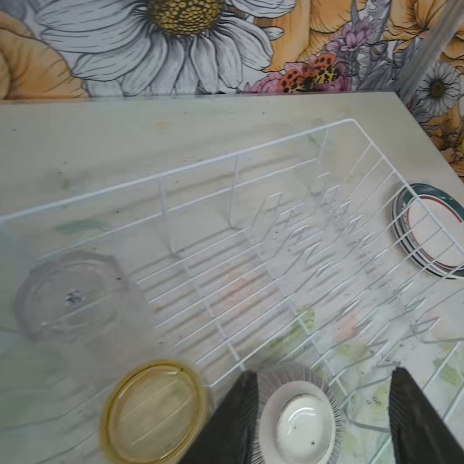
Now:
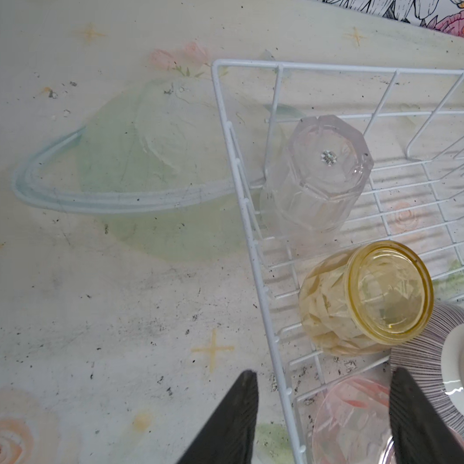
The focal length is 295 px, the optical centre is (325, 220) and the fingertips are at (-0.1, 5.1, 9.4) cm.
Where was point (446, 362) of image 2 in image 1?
[264, 437]
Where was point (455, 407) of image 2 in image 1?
out of view
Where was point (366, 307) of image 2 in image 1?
[139, 446]
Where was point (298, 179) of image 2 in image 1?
[29, 340]
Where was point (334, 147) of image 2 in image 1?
[79, 284]
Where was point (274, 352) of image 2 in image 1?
out of view
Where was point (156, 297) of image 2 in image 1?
out of view
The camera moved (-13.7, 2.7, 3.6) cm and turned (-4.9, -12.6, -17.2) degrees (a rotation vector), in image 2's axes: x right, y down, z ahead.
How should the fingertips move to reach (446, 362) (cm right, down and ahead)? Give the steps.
Same point in image 1: (264, 437)
Lens distortion: small
With the camera's turn undone = (264, 437) rotated by (4.9, 12.6, 17.2) degrees = (278, 377)
Shift in x = 278 - 446 = -168 px
Pixels from centre = 278 - 325 = -47 px
Depth = (focal length * move right - pixels from centre * move ahead) / shift = (295 * (-13.7) - (-47) * 3.6) / (-168) = (-4041.5 - (-169.2)) / (-168) = -3872.3 / (-168) = 23.0 cm
Right of the camera: about 9.4 cm
Down from the camera: about 10.4 cm
Offset = (right, down, depth) - fingertips = (9.4, 10.4, 23.0) - (-0.1, 5.1, 9.4) = (9.5, 5.3, 13.6) cm
Between the fingers? no
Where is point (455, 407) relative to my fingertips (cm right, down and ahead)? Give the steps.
Same point in image 1: out of view, so can't triangulate
Estimated depth: about 22.9 cm
Right of the camera: about 10.2 cm
Down from the camera: about 13.6 cm
Offset = (right, down, depth) - fingertips = (10.2, 13.6, 22.9) - (-0.1, 5.1, 9.4) = (10.3, 8.5, 13.5) cm
Between the fingers? no
